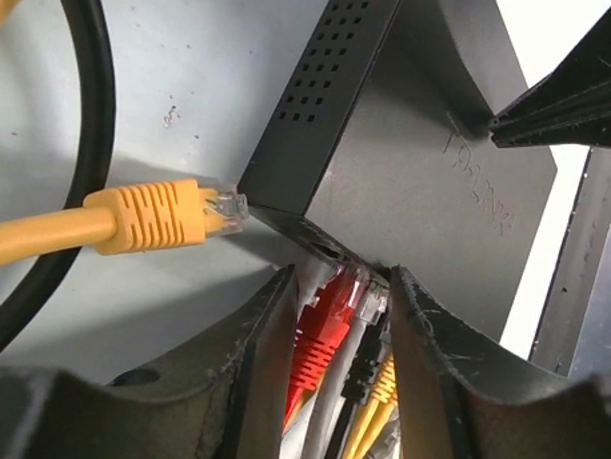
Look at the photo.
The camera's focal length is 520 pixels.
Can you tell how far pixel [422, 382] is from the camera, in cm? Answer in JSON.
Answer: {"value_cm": 8.8}
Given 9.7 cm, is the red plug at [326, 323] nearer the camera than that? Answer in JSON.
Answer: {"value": false}
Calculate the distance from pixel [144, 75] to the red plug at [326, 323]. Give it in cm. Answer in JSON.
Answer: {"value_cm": 8.1}
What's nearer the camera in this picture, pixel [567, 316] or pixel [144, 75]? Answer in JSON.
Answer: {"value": "pixel [144, 75]"}
